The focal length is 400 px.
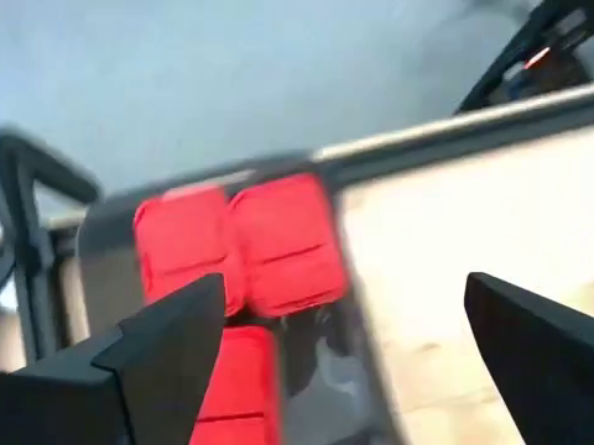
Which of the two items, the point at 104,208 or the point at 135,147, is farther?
the point at 135,147

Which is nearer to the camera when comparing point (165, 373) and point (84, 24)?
point (165, 373)

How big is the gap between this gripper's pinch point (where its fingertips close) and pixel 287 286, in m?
0.081

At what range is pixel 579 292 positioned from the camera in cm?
27.2

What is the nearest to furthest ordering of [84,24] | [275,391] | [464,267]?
1. [275,391]
2. [464,267]
3. [84,24]

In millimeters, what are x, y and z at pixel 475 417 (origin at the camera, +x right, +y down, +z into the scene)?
(117, 128, 256)

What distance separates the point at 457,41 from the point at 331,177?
1201 millimetres

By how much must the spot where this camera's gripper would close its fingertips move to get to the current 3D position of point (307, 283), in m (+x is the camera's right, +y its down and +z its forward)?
(-0.008, 0.009, 0.079)

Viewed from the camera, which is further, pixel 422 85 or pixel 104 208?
pixel 422 85

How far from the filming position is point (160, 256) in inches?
7.47

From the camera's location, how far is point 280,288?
7.39 inches

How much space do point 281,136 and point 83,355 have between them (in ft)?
3.732

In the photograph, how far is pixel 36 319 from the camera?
25.3 centimetres

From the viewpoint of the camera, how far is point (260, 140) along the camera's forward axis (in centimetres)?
116.9

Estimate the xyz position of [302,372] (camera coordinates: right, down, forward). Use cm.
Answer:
(0.4, 9.4, 25.0)

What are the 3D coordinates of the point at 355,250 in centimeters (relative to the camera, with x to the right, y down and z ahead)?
(4.1, 1.9, 27.8)

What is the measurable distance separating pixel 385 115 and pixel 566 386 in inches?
46.56

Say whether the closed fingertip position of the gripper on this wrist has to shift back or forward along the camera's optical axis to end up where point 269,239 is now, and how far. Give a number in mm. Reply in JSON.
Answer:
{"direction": "forward", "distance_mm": 83}

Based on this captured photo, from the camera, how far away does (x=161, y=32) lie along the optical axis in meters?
1.247

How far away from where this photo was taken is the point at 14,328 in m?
0.268

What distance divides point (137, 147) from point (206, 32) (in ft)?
1.371

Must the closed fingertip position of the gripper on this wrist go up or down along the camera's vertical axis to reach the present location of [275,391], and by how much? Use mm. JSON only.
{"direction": "down", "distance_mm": 58}

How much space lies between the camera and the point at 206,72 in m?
1.217

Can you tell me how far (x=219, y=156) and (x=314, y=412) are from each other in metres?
0.992

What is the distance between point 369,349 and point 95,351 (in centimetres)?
22.4

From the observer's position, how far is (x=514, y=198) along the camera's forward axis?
0.935ft

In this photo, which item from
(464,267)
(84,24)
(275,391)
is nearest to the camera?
(275,391)
